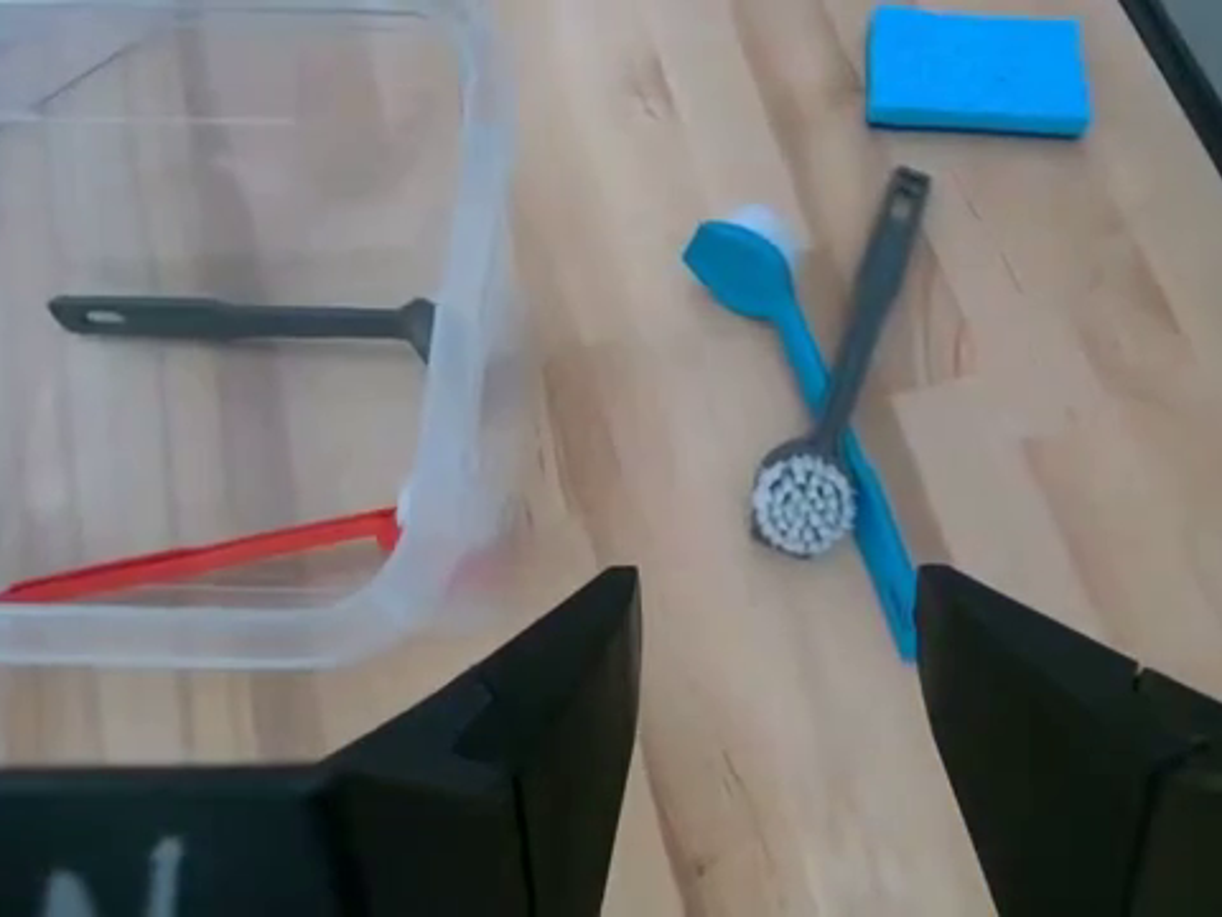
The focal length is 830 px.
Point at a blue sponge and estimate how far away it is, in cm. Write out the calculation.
Location: (966, 72)
Endpoints: (870, 65), (1086, 77)
Apparent span = sqrt((1086 - 870)**2 + (77 - 65)**2) = 216 px
Physical span ~ 10.3 cm
Distance = focal length * physical span / apparent span = 830 * 10.3 / 216 = 39.6 cm
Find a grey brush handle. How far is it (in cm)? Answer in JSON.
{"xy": [887, 258], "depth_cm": 36.8}
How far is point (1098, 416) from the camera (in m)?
0.35
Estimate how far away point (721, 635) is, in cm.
32.2
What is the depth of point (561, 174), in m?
0.39
